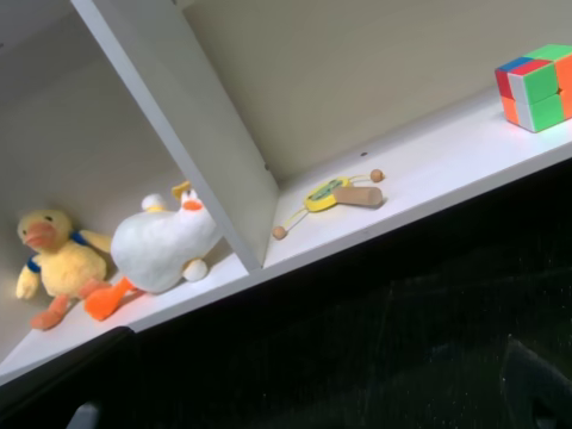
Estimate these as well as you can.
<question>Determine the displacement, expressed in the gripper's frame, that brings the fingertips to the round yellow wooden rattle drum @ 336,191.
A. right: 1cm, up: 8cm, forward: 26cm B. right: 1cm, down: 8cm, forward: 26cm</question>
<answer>B</answer>
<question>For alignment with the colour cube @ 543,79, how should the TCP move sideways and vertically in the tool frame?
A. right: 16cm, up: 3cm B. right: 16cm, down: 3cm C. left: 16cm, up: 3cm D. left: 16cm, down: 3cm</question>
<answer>A</answer>
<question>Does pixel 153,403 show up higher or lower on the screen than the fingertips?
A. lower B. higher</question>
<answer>A</answer>
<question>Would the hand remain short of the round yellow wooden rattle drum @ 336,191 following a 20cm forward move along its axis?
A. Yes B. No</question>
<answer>A</answer>
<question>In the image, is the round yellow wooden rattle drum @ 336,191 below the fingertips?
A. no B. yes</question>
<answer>A</answer>
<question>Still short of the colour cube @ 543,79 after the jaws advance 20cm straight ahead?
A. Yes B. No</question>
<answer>A</answer>
